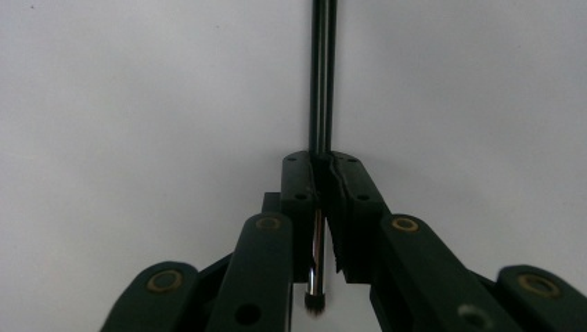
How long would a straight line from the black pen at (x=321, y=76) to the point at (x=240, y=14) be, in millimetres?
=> I get 33 mm.
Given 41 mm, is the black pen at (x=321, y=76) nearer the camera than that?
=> Nope
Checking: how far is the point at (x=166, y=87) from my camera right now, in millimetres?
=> Close to 104 mm.
